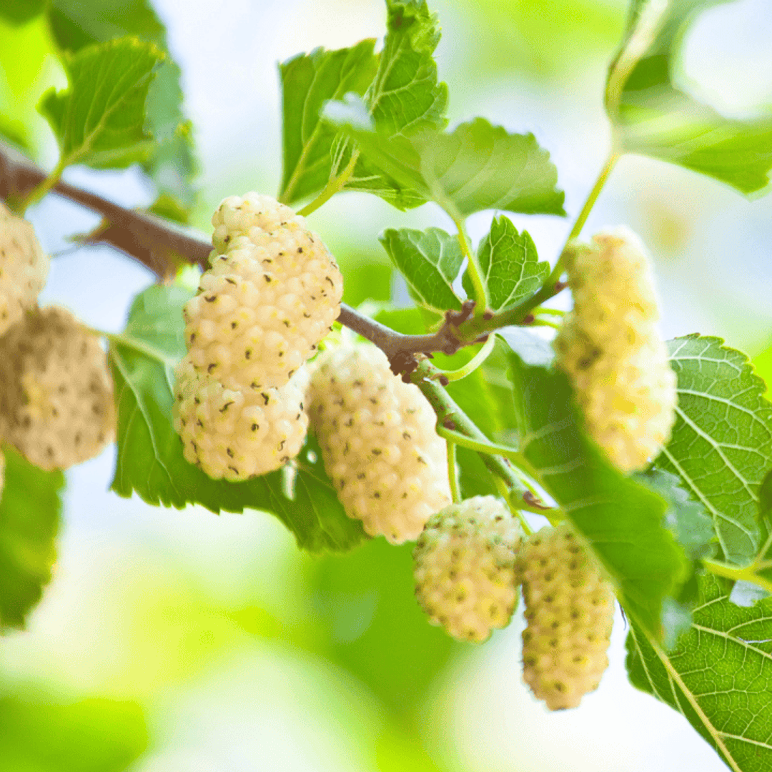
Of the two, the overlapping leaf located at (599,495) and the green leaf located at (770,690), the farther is the green leaf.
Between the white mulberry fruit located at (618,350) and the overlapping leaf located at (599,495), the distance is 0.016 meters.
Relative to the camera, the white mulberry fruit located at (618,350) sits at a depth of 0.132 meters.
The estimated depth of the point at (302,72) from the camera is 0.193 meters.
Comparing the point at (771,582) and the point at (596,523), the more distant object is the point at (771,582).
